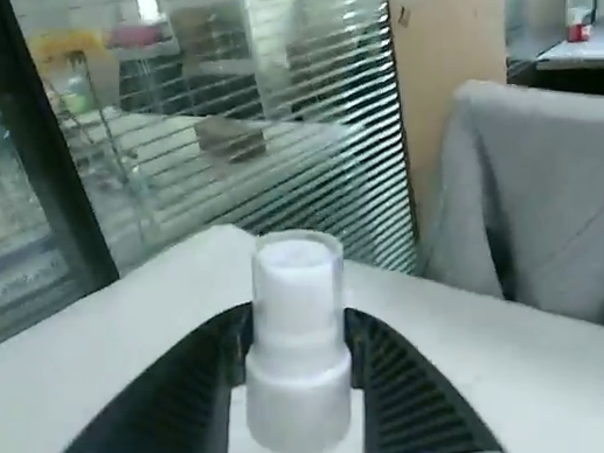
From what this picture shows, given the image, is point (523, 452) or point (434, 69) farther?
point (434, 69)

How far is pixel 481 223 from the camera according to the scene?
20.58 inches

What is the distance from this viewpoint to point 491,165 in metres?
0.48

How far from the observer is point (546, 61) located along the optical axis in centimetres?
149.8

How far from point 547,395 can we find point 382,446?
0.37 metres

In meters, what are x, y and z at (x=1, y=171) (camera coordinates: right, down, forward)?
(-0.342, -0.063, 0.614)

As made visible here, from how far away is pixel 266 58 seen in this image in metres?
0.84

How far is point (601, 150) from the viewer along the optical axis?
0.40m

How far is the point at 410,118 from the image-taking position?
105.7cm

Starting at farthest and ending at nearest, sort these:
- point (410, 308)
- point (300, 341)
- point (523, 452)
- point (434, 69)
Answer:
point (434, 69) > point (410, 308) > point (523, 452) > point (300, 341)

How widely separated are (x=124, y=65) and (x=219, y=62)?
14.8cm

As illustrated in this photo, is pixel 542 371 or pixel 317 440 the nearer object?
pixel 317 440

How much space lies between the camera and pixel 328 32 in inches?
36.34

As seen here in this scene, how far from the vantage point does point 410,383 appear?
3.88 inches

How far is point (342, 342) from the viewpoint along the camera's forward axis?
4.95 inches

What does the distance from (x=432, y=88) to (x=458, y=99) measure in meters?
0.65

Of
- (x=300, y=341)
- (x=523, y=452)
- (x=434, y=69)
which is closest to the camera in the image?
(x=300, y=341)

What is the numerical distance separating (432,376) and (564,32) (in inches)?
70.07

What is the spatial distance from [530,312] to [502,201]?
4.20 inches

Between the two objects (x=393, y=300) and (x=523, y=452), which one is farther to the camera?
(x=393, y=300)

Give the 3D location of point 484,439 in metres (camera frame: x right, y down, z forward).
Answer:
(0.029, 0.034, 0.084)

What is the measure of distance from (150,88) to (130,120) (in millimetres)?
52

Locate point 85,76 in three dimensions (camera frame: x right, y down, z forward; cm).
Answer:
(-26.1, -18.2, 65.1)
